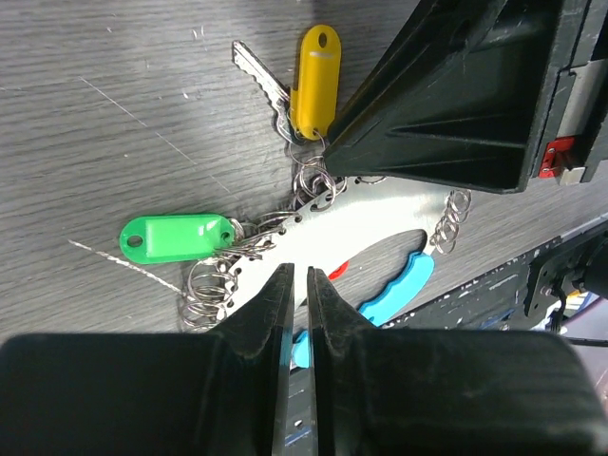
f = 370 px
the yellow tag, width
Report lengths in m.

0.017

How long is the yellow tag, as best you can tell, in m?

0.047

